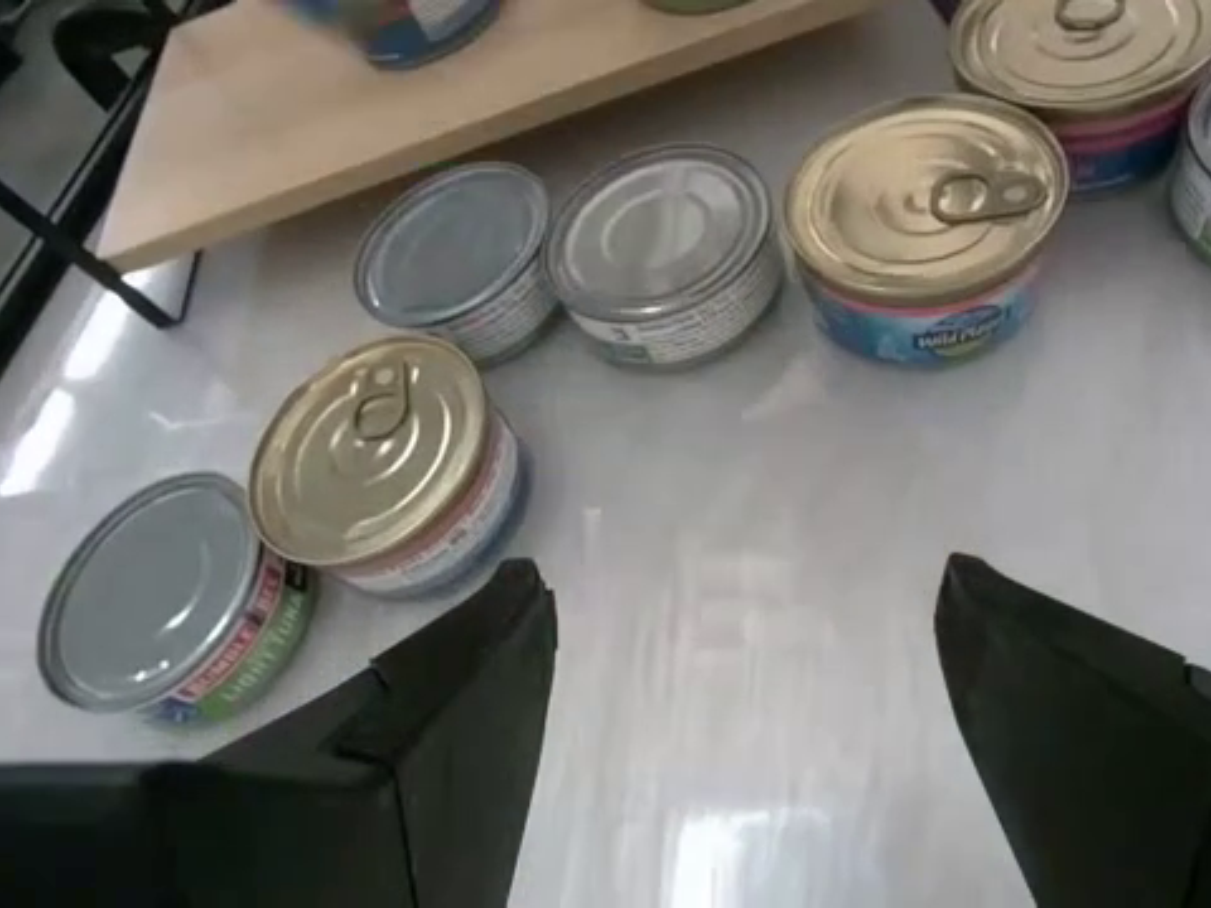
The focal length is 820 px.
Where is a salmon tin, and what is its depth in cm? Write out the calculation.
Location: (389, 465)
Endpoints: (274, 546), (496, 411)
Span in pixels = √((496 − 274)² + (546 − 411)²) = 260 px
Real span ≈ 8.3 cm
Depth = focal length × real span / span in pixels = 820 × 8.3 / 260 = 26.2 cm
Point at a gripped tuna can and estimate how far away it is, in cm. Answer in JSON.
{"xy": [664, 248], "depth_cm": 29.8}
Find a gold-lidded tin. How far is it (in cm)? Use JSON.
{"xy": [1096, 61], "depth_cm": 26.7}
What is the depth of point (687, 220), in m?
0.30
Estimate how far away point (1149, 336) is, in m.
0.26
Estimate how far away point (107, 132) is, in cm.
51.0
